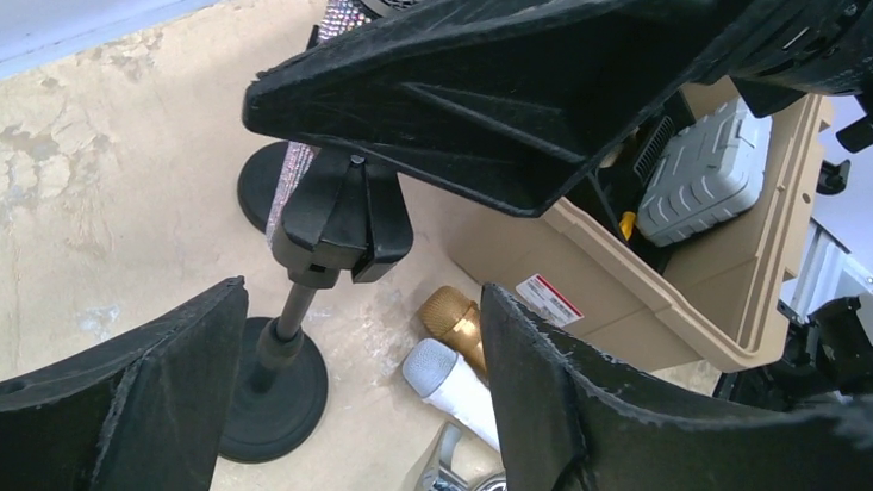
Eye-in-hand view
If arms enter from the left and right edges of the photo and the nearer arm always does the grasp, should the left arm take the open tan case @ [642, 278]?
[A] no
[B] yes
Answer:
A
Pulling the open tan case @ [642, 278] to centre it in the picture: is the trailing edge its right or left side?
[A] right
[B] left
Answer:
A
